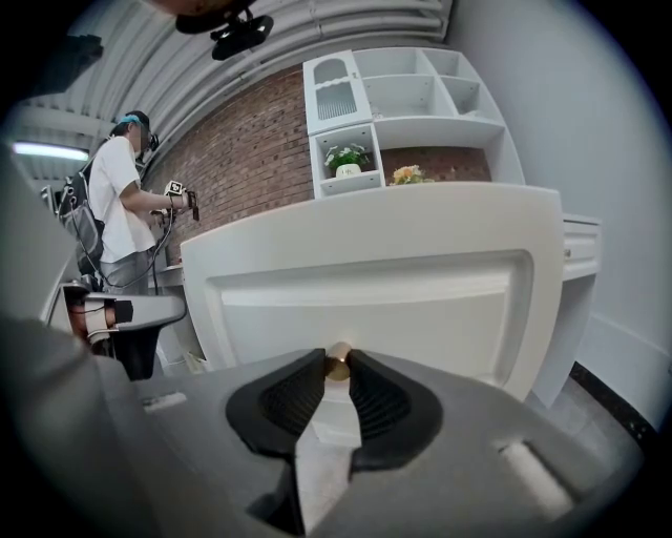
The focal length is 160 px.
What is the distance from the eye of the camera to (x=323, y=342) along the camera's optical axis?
109 mm

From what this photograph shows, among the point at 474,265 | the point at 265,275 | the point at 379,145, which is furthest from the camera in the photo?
the point at 379,145

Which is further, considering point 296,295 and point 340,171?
point 340,171

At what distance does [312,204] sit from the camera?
97 mm

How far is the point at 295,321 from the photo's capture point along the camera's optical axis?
11.3cm

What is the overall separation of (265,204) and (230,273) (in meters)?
1.126

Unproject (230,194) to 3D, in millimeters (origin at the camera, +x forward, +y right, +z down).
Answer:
(1093, -882, -632)

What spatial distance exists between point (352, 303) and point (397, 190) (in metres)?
0.075

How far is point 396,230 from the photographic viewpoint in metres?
0.088

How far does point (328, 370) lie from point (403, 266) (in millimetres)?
84

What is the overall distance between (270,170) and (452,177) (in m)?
1.218

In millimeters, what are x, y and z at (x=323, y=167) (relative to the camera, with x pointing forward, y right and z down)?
(677, -65, -495)

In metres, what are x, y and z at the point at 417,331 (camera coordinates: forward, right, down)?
(0.096, 0.053, 0.040)

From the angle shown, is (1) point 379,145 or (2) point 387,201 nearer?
(2) point 387,201

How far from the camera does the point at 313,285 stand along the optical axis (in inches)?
4.20

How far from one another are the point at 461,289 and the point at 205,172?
1.962 meters

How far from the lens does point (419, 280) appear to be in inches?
3.70

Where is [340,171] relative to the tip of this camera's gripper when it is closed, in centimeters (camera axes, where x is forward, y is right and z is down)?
(54.1, 2.1, -50.2)

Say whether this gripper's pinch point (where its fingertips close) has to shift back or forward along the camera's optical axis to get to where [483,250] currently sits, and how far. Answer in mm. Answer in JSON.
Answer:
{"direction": "back", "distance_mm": 31}

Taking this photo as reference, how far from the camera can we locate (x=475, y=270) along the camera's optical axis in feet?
0.276

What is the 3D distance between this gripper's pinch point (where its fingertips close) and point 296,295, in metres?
0.042

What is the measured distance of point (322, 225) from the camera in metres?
0.098

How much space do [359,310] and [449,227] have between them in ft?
0.248

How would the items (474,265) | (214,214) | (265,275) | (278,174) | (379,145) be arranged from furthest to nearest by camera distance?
(214,214)
(278,174)
(379,145)
(265,275)
(474,265)

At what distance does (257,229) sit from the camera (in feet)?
0.353

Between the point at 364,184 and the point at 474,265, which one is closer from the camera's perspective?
the point at 474,265

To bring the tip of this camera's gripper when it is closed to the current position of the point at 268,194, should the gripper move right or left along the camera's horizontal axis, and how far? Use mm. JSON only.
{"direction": "left", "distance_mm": 489}
